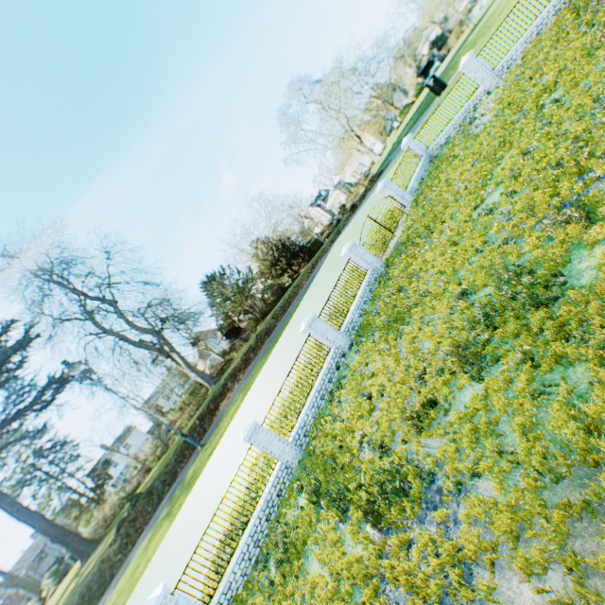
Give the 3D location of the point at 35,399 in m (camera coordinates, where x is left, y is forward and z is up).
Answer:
(45.80, 51.88, -16.62)

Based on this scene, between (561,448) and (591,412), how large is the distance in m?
0.74

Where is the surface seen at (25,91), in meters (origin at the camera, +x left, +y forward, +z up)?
(40.41, 44.06, 30.77)

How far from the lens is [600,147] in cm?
634

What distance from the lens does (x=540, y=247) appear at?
6.48 m

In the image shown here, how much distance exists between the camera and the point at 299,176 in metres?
60.9

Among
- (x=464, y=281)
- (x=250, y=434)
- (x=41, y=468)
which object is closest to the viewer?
(x=464, y=281)

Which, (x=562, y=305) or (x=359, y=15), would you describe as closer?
(x=562, y=305)

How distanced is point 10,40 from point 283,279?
53.3 meters

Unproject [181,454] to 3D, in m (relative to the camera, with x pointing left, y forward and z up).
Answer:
(24.07, 59.94, -30.06)

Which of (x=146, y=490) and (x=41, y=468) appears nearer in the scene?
(x=41, y=468)

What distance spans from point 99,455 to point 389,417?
2611 inches

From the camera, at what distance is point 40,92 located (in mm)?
44844

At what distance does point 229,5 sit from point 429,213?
54821 millimetres

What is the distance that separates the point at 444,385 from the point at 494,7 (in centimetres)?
6361

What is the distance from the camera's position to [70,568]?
1902 inches

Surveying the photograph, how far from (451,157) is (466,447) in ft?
56.0

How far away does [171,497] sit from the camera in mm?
57406

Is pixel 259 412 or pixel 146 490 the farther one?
pixel 146 490

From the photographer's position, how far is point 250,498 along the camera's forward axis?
13680 millimetres

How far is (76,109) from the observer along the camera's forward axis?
4766 centimetres

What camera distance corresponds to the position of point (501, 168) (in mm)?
10234

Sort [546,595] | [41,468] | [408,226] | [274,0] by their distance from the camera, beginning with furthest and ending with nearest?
[41,468] → [274,0] → [408,226] → [546,595]
